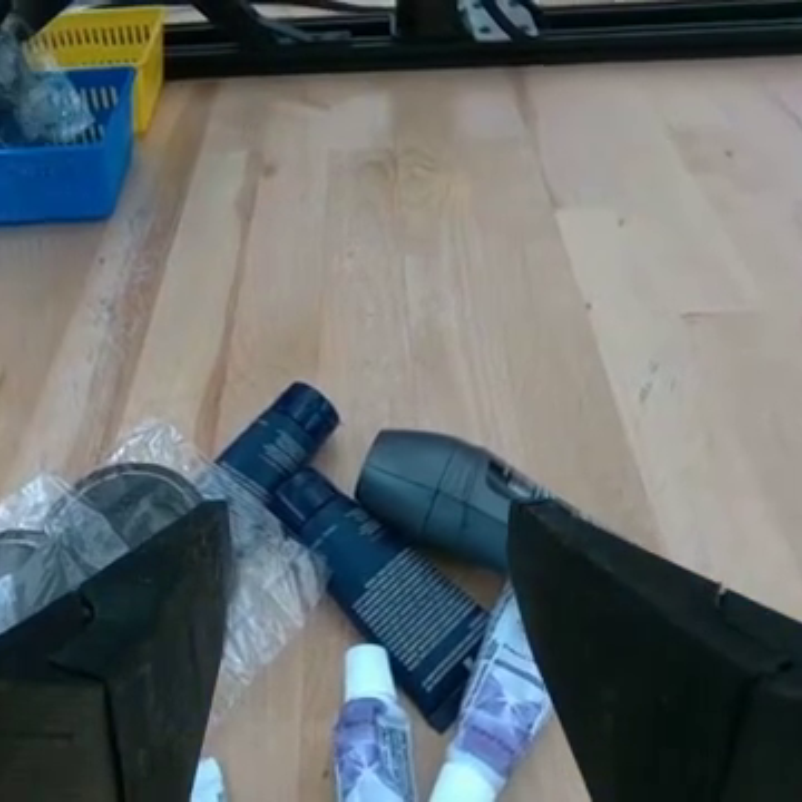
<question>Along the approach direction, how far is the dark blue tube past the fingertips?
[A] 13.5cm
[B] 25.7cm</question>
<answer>A</answer>
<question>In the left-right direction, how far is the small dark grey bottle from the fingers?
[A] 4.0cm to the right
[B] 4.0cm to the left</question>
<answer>A</answer>
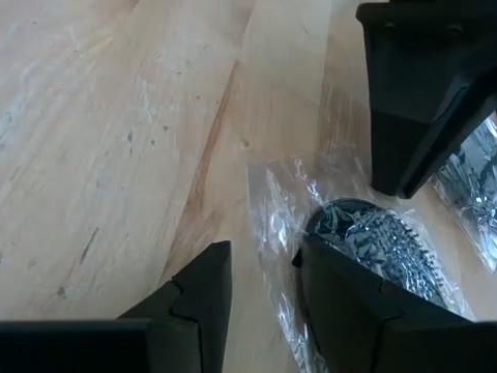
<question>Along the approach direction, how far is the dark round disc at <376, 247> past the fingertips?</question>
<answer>2.2cm</answer>
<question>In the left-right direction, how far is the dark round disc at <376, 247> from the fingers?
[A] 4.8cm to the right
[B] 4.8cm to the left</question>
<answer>A</answer>
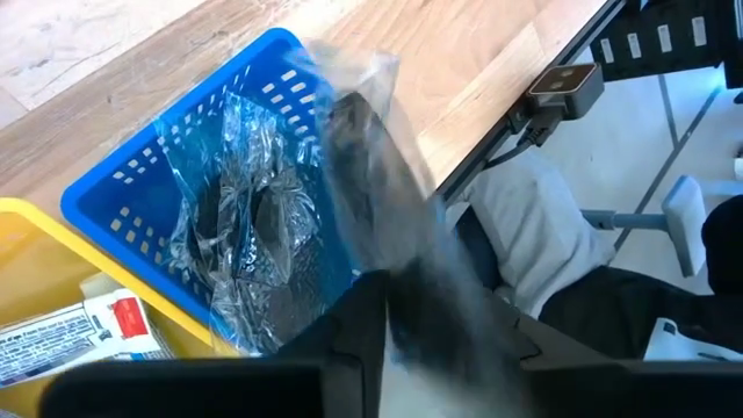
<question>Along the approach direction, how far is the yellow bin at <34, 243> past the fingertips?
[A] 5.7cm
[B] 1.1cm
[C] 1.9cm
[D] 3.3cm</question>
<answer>A</answer>
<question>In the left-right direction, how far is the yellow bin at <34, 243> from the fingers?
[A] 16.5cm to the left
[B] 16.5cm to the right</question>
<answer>A</answer>
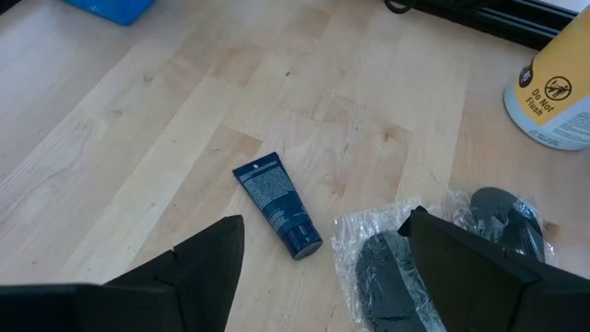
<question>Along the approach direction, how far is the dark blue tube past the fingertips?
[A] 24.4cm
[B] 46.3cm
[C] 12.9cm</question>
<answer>C</answer>
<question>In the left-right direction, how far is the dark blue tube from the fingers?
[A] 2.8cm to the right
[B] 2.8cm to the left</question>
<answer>B</answer>
